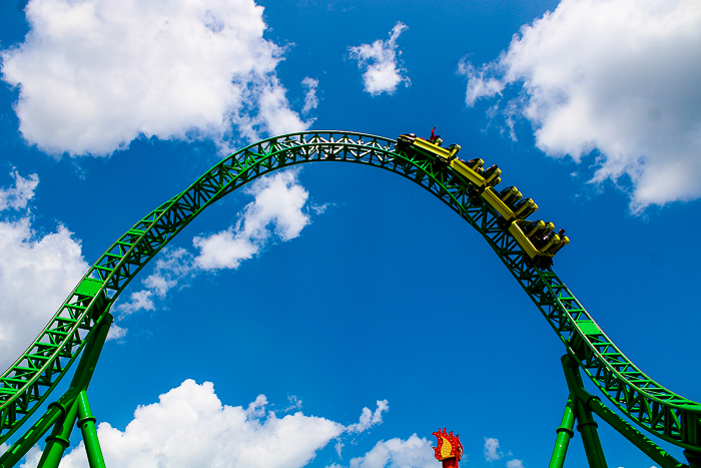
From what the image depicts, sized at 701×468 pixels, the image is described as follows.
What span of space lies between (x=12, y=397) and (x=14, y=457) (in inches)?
58.0

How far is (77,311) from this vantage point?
11.8m

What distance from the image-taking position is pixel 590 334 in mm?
12641

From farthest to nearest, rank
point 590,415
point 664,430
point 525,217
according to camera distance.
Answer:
point 525,217, point 590,415, point 664,430

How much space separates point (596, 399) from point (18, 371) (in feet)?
48.5

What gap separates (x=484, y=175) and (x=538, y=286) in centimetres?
410

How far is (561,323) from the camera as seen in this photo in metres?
13.6

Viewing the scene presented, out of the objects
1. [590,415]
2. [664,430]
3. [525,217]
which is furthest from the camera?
[525,217]

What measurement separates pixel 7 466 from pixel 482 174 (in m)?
15.3

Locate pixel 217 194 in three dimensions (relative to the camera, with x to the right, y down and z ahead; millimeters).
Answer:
(-4405, -1297, 14703)

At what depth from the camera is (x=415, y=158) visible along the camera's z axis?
16.3 metres

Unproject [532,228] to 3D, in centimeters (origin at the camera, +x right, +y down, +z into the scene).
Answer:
(587, -16, 1430)

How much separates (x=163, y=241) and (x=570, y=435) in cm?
1299

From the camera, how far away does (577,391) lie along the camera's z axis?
12.7m

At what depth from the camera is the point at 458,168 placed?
50.8ft

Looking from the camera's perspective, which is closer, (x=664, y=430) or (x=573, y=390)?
(x=664, y=430)

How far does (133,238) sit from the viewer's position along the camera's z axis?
13469 mm

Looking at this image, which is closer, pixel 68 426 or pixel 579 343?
pixel 68 426

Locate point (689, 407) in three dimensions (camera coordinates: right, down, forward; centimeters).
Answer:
(702, 359, 917)

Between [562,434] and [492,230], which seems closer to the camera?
[562,434]

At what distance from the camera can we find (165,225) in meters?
14.0

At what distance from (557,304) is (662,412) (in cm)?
407

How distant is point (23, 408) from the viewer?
1036 cm
